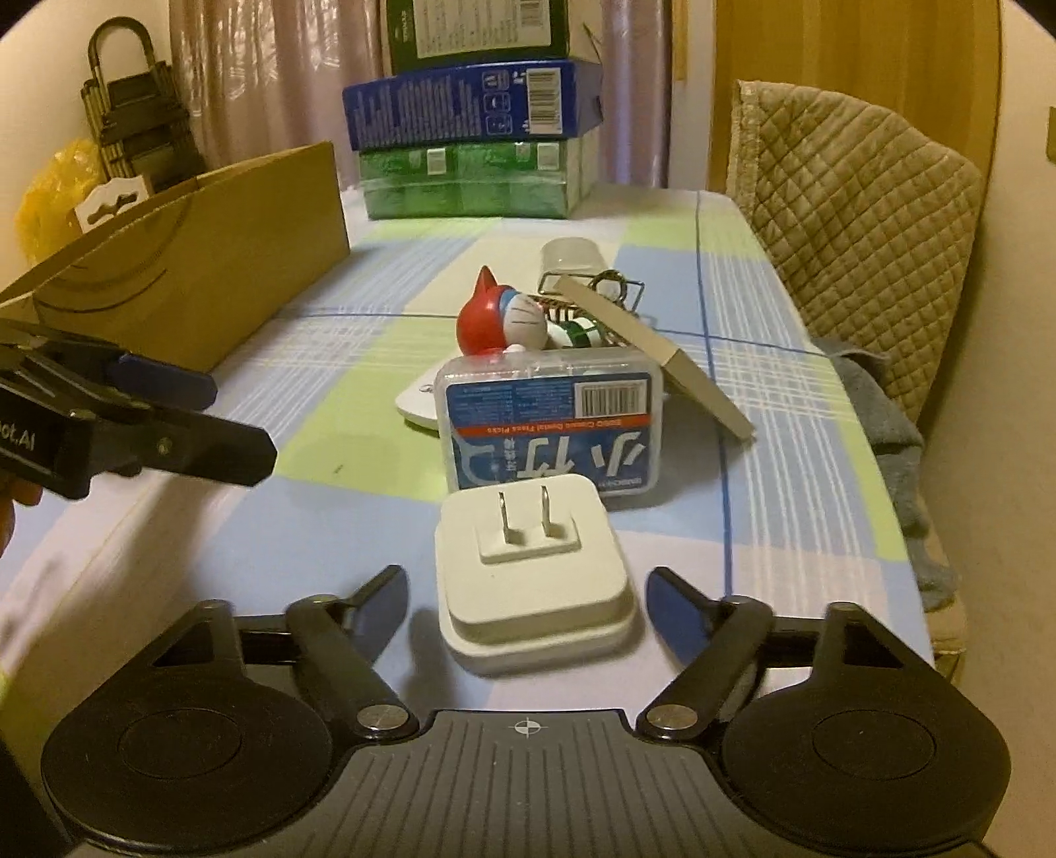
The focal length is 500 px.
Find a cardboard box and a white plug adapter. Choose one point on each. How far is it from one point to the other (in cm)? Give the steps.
Cardboard box: pixel (177, 278), depth ≈ 26.4 cm
White plug adapter: pixel (533, 585), depth ≈ 14.4 cm
Offset in the image plane ≈ 29.2 cm
Depth offset = 26.4 − 14.4 = 12.0 cm
Straight-line distance = √(offset in the image plane² + depth offset²) = √(29.2² + 12.0²) = 31.6 cm
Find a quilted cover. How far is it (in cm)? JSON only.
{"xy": [863, 212], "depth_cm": 51.6}
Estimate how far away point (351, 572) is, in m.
0.186
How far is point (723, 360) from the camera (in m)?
0.289
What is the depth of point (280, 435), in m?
0.256
